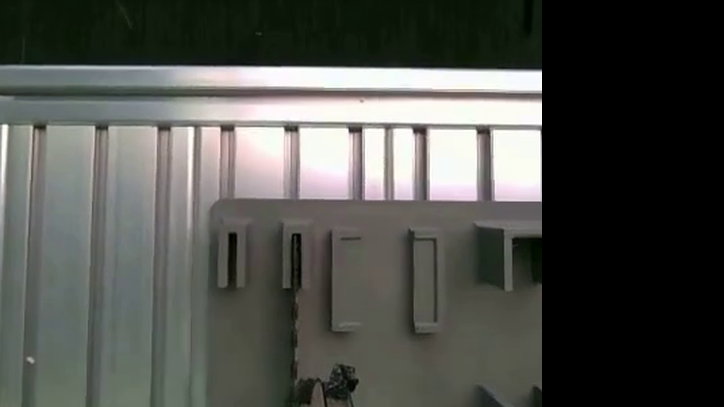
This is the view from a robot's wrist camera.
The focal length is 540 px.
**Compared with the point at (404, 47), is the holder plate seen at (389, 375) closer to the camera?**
Yes

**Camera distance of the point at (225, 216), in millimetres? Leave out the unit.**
325

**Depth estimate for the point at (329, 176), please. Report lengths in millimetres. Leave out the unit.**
330

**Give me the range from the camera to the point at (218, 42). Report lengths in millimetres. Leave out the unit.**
1163

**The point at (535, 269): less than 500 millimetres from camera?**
Yes

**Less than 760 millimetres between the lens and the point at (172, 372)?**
Yes

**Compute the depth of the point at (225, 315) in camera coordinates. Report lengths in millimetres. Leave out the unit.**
326

